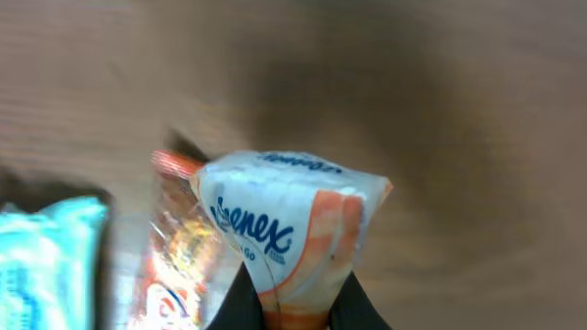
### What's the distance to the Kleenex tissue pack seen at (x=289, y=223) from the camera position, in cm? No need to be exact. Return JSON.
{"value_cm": 7}

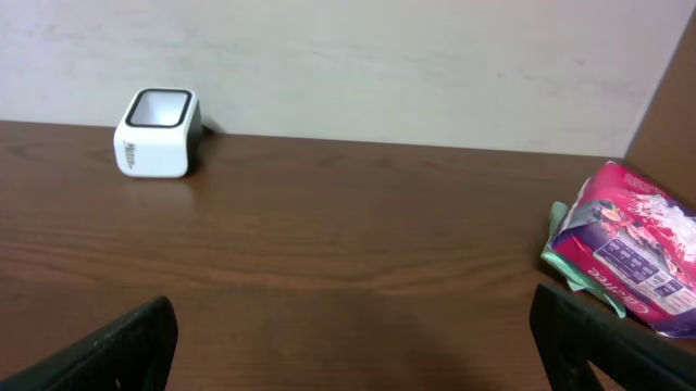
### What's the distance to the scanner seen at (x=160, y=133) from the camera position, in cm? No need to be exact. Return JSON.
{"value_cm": 42}

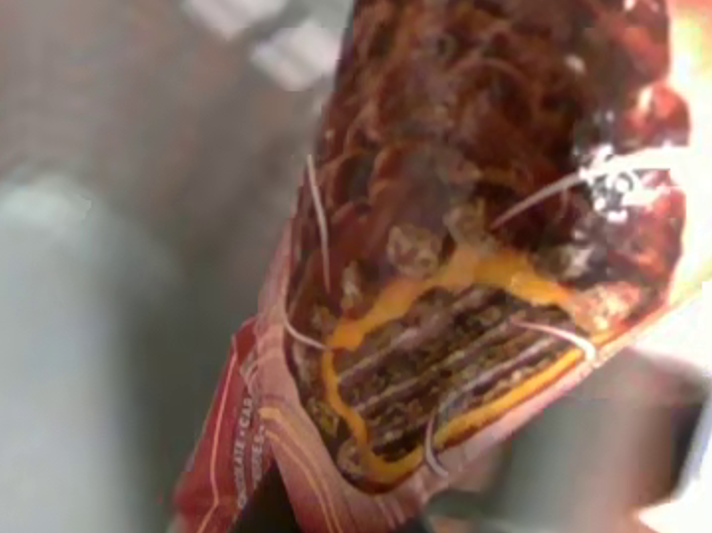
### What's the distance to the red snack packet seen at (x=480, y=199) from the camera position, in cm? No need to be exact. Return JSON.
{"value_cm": 6}

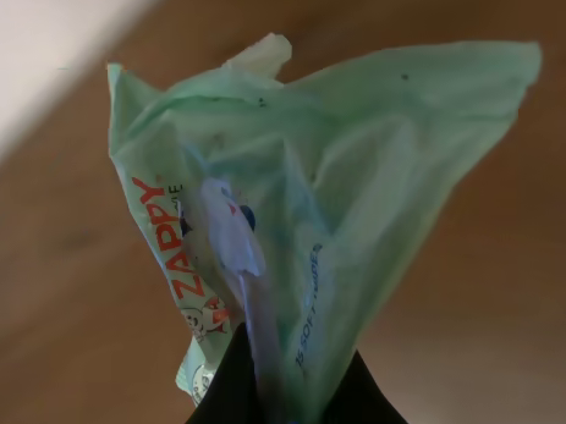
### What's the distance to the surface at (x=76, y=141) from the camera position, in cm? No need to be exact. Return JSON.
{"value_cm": 26}

